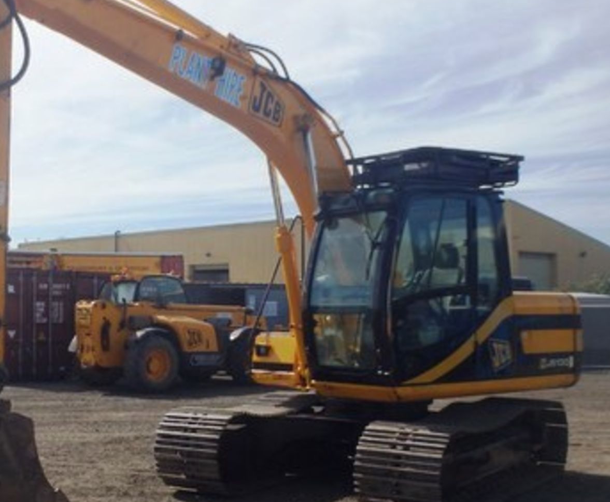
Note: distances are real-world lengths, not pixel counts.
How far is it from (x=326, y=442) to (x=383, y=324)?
1724 mm

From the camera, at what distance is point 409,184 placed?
28.3 ft

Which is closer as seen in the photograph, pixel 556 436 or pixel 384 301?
pixel 384 301

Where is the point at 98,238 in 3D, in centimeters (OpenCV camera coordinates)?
(-1107, -67, 5370)

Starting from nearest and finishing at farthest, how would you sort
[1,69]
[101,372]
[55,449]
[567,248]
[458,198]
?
[1,69] → [458,198] → [55,449] → [101,372] → [567,248]

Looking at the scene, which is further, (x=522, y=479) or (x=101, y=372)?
(x=101, y=372)

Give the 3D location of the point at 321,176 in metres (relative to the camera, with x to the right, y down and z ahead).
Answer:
(0.15, -0.69, 9.39)

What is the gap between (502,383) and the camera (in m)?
9.08

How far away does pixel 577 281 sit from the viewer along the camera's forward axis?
39724 millimetres

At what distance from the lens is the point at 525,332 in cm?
933

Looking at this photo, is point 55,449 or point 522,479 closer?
point 522,479

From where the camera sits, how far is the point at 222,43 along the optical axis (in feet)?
29.6

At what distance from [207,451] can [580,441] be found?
18.9 feet

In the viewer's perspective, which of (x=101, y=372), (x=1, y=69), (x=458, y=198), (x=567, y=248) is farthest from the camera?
(x=567, y=248)

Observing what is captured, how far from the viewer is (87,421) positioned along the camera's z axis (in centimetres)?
1425

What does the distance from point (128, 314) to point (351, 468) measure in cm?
1003

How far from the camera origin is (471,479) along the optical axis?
829 cm

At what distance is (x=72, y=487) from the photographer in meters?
9.27

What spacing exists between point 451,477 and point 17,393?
41.6 feet

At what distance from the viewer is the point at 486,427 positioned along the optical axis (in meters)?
8.23

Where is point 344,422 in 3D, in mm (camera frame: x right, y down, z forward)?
(345, 1511, 8891)

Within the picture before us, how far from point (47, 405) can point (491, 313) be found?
9.64m

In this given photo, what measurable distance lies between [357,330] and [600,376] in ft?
54.6
